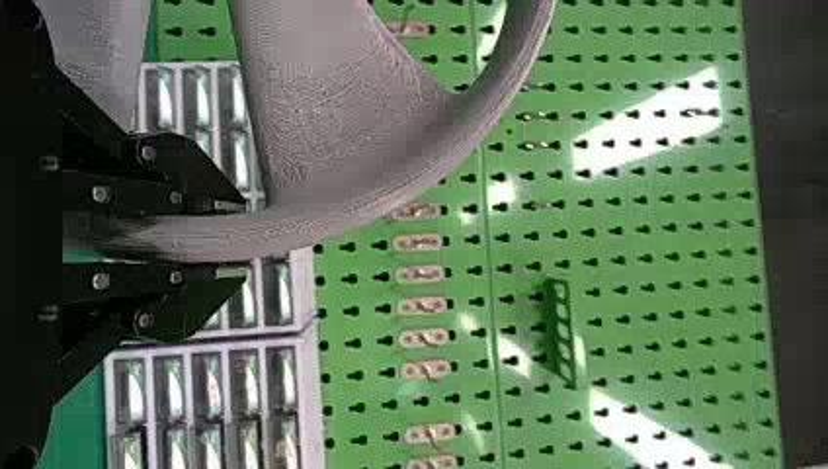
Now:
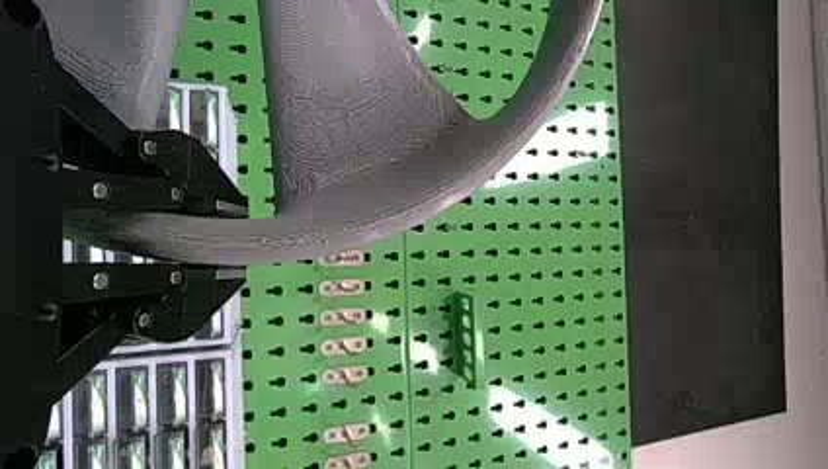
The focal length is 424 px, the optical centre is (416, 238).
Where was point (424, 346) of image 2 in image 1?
[513, 340]
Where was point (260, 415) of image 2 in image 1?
[338, 409]
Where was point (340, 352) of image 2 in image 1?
[420, 345]
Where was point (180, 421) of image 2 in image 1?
[253, 410]
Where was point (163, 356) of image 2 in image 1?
[234, 342]
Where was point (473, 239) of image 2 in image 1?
[566, 218]
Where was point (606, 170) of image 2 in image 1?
[731, 130]
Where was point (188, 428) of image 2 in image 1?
[261, 419]
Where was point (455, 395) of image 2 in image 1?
[552, 396]
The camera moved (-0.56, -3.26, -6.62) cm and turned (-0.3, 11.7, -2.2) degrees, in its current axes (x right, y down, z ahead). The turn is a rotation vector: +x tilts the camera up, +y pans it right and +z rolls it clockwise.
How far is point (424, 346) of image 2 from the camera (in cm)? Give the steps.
In image 1: (513, 340)
Lens distortion: small
Without the rotation = (513, 340) rotated by (0.3, -11.7, 2.2) degrees = (421, 337)
Disparity in y = 337 - 346 = -9 px, too small to triangulate
Estimated depth ~ 75.3 cm
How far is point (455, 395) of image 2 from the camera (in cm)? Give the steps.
In image 1: (552, 396)
Lens distortion: small
Without the rotation = (552, 396) rotated by (0.3, -11.7, 2.2) degrees = (455, 390)
Disparity in y = 390 - 395 = -5 px, too small to triangulate
Estimated depth ~ 76.9 cm
